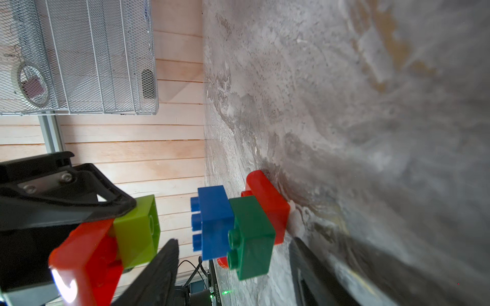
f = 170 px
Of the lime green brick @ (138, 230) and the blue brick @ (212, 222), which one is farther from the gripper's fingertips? The lime green brick
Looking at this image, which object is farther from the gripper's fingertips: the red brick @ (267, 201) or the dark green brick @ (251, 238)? The red brick
